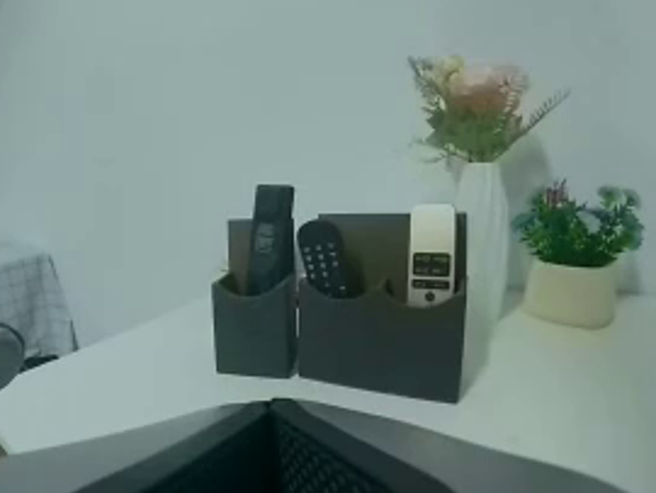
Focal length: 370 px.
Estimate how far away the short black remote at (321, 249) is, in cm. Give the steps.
Real span ≈ 7.7 cm
Opposite edges: (316, 219), (329, 296)
Span in pixels = √((329 − 316)² + (296 − 219)²) = 78 px
Distance from the camera = focal length × real span / span in pixels = 370 × 7.7 / 78 = 36.5 cm
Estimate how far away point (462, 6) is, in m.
0.528
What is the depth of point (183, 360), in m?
0.421
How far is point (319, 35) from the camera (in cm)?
67.4
